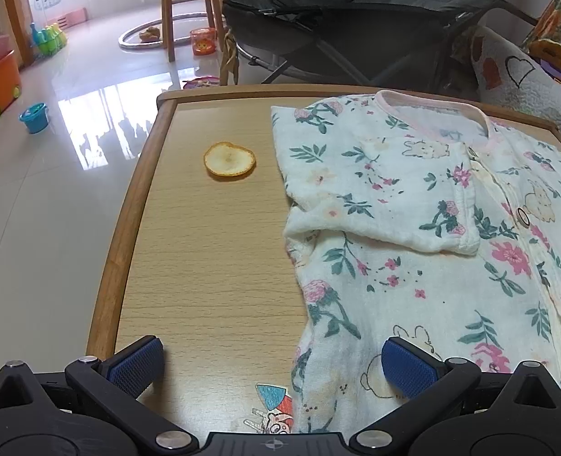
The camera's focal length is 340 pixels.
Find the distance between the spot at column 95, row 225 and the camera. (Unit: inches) 32.7 inches
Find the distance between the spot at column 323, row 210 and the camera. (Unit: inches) 6.8 inches
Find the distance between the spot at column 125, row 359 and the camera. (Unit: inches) 4.1 inches
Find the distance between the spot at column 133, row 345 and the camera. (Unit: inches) 4.6 inches
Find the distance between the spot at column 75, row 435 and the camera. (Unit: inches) 1.9 inches
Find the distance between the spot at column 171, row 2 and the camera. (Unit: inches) 56.6 inches
